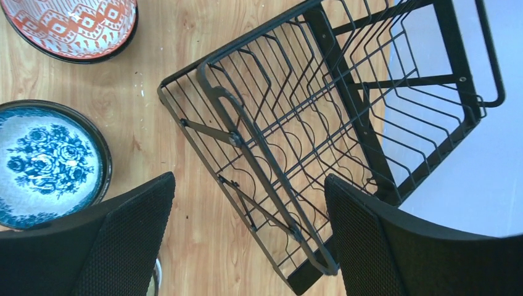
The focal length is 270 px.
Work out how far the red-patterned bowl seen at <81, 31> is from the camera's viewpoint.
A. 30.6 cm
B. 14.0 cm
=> A
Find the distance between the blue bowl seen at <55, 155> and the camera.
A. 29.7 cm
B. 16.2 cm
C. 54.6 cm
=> A
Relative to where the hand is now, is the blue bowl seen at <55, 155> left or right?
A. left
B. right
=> A
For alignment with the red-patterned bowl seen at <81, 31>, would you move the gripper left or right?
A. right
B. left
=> B
